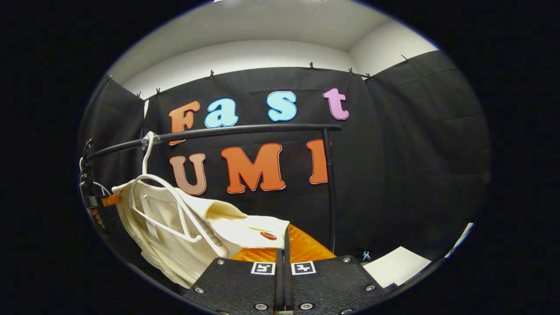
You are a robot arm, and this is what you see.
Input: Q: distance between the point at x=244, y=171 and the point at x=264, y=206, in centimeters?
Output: Best guess: 30.5 centimeters.
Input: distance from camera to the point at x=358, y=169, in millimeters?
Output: 983 millimeters or so.
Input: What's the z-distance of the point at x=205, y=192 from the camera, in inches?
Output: That's 34.3 inches.
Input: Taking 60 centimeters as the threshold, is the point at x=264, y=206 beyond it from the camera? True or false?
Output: true
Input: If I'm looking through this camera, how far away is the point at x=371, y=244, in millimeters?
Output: It's 970 millimeters away.
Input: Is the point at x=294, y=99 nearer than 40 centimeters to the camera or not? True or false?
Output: false
